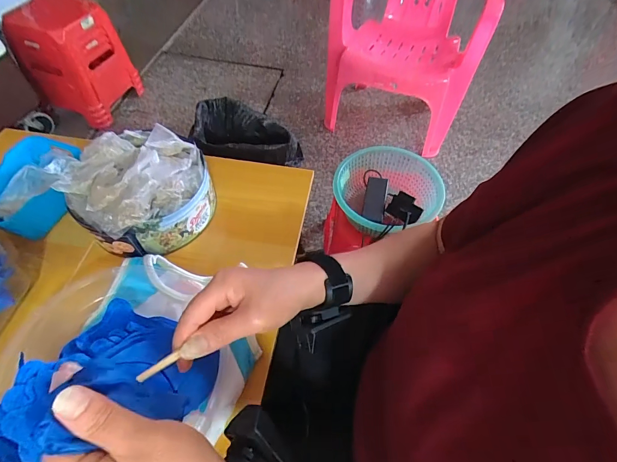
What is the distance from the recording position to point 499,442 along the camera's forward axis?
7.97 inches

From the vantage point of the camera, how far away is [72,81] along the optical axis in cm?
113.9

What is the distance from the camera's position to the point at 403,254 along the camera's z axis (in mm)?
391

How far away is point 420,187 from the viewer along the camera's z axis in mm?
821

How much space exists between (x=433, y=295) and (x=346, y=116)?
1.136 metres

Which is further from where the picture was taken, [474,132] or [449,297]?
[474,132]

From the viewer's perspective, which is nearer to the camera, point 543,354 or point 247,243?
point 543,354

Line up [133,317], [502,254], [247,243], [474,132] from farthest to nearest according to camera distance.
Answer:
[474,132] > [247,243] > [133,317] > [502,254]

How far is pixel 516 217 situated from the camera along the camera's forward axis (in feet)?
0.821

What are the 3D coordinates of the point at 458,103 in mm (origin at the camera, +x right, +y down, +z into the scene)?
(489, -417, 1132)

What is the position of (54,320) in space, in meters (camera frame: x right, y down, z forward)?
(-0.300, 0.106, 0.411)

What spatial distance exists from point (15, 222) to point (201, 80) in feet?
3.788

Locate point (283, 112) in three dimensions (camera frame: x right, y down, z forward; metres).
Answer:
(-0.098, -0.462, 1.351)

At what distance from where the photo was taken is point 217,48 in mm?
1534

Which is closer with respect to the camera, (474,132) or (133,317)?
(133,317)

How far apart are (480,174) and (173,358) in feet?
3.913

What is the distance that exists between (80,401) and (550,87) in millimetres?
1786

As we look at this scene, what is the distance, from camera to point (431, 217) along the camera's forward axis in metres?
0.720

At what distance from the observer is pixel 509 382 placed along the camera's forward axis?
21.1cm

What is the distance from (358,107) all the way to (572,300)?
1.277 metres

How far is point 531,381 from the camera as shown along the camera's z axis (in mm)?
199

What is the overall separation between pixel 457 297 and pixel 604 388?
0.378 ft

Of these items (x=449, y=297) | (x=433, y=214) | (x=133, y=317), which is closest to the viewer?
(x=449, y=297)
